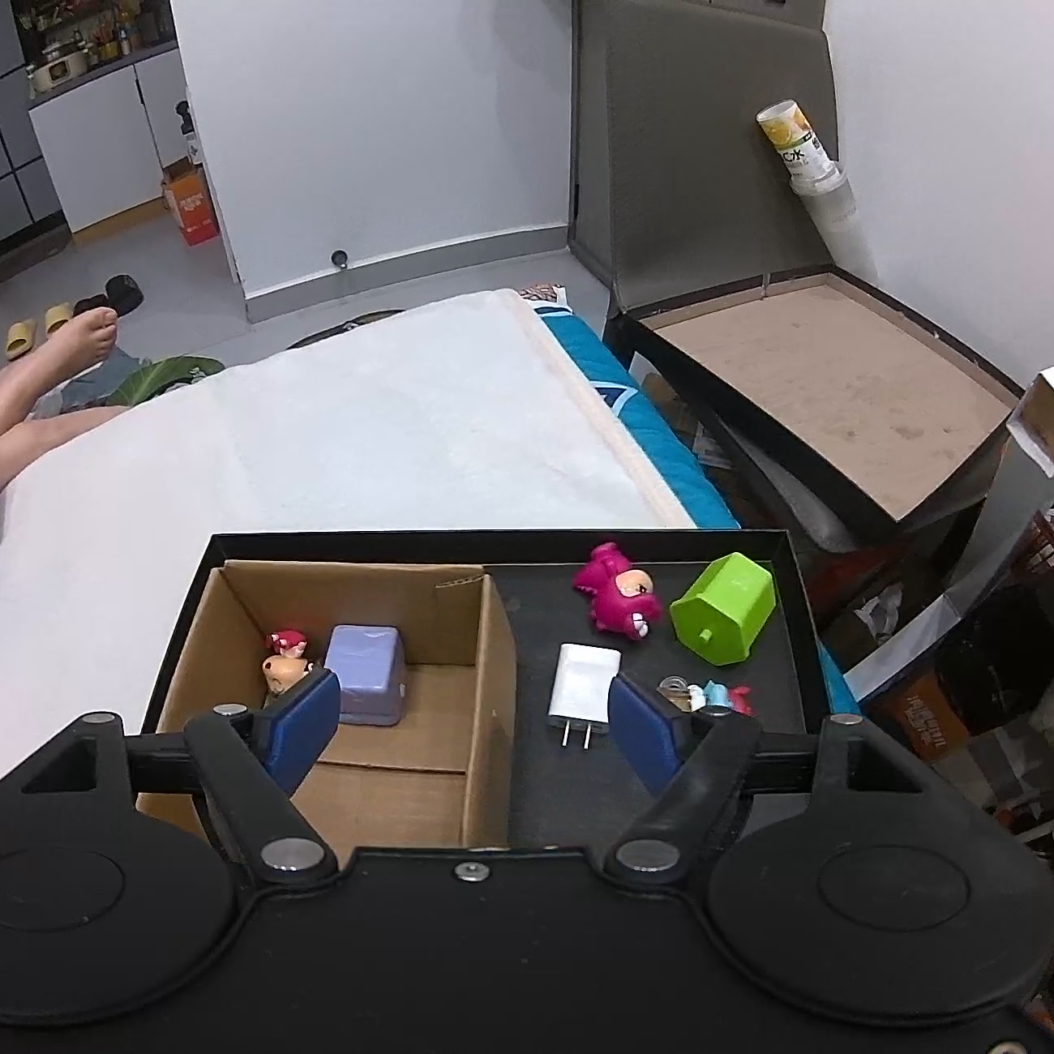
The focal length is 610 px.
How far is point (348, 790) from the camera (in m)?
0.317
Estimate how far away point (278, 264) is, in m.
1.380
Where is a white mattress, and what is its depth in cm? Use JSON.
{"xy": [334, 455], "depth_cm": 49.2}
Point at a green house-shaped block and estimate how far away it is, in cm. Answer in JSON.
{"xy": [727, 609], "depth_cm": 32.2}
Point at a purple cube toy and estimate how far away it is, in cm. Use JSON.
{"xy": [366, 674], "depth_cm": 31.7}
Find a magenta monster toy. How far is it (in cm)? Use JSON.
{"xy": [622, 598], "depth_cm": 35.2}
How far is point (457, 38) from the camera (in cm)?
103.8
